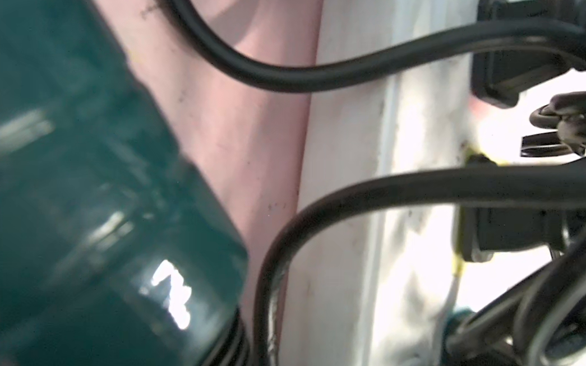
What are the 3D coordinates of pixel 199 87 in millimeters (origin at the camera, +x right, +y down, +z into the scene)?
(-17, -17, 75)

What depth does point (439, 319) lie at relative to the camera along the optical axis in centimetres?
9.5

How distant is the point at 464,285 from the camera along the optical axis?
0.333 feet

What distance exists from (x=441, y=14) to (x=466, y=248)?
0.06 meters

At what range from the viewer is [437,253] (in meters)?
0.09

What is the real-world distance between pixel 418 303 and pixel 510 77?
5.7 centimetres

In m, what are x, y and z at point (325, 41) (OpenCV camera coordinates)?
(0.008, -0.031, 0.085)

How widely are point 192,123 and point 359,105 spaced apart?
0.110 feet

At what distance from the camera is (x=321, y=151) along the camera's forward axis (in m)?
0.09

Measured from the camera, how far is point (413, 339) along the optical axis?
0.293ft

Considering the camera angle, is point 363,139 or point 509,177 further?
point 363,139

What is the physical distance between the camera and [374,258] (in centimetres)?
7.9

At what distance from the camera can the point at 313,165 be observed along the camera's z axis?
8.8cm

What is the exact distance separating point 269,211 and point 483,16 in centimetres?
7.0

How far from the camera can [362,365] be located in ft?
0.27

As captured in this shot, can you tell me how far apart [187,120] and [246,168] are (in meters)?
0.02

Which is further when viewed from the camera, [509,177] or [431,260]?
[431,260]

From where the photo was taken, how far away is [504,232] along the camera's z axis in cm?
9.5

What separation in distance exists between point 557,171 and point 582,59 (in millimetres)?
38

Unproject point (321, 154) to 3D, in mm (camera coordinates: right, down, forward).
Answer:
(7, -6, 86)

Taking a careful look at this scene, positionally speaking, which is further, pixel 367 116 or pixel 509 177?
pixel 367 116
